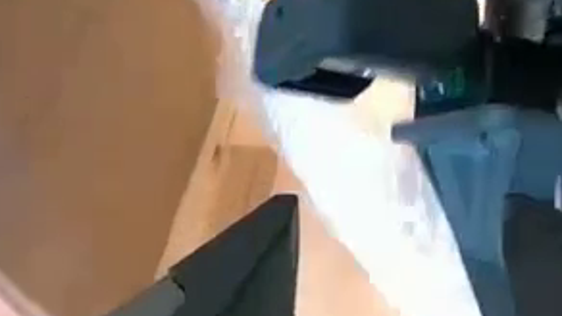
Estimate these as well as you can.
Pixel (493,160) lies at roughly 16.0 centimetres from the camera.
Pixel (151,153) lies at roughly 37.3 centimetres from the camera.
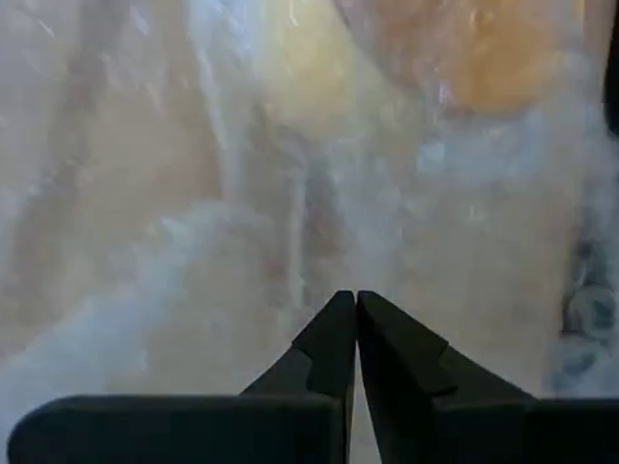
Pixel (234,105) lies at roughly 18.3 centimetres from the camera.
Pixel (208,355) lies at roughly 18.4 centimetres from the camera.
